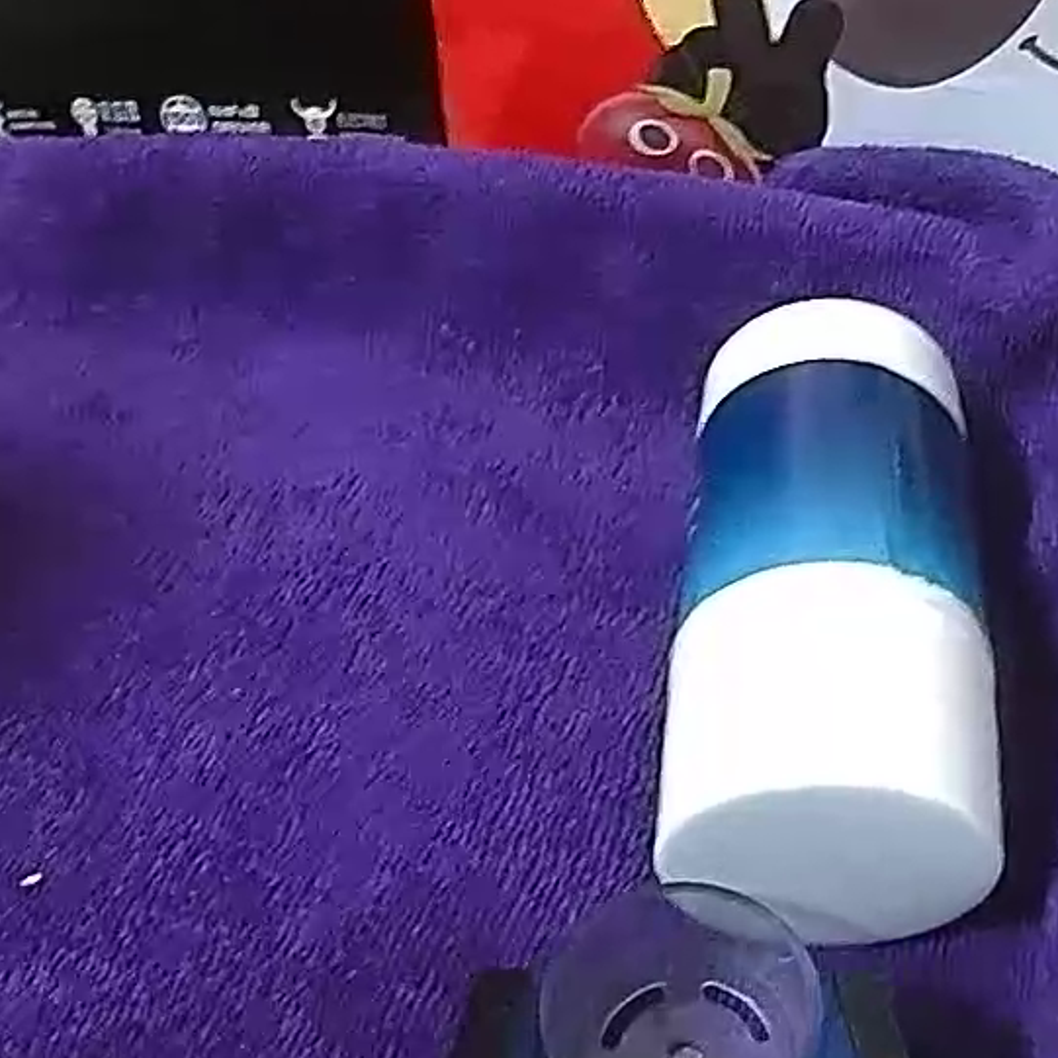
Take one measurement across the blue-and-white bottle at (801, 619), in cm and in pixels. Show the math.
True span ≈ 3.3 cm
Endpoints: (676, 608), (990, 636)
Span in the image = √((990 − 676)² + (636 − 608)²) = 315 px
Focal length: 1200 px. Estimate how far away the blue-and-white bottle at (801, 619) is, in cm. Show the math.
Distance = focal length × true span / span in the image = 1200 × 3.3 / 315 = 12.6 cm
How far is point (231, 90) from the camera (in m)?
0.22
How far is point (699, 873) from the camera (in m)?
0.12
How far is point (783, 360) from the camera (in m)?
0.14
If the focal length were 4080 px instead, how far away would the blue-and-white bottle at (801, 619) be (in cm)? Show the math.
Distance = focal length × true span / span in the image = 4080 × 3.3 / 315 = 42.7 cm
